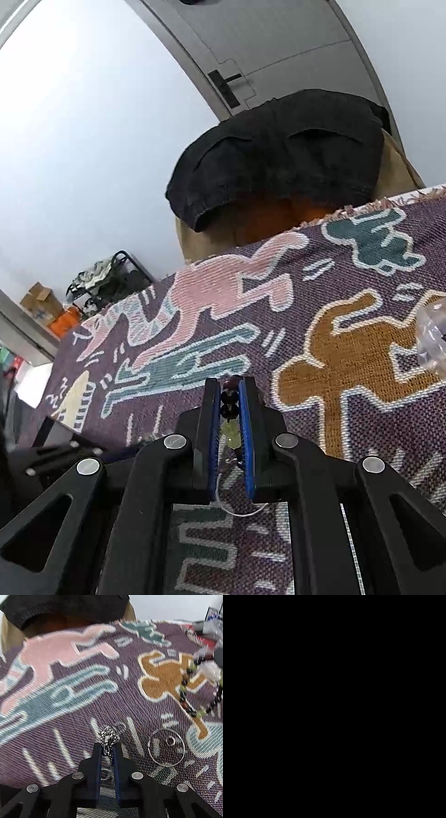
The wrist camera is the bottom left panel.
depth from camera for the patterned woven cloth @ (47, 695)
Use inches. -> 8.2
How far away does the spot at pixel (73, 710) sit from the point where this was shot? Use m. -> 0.195
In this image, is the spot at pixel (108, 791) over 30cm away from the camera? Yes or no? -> No
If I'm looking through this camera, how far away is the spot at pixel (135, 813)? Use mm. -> 124
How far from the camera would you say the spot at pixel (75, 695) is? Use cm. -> 21.0
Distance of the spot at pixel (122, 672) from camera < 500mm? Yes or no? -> Yes
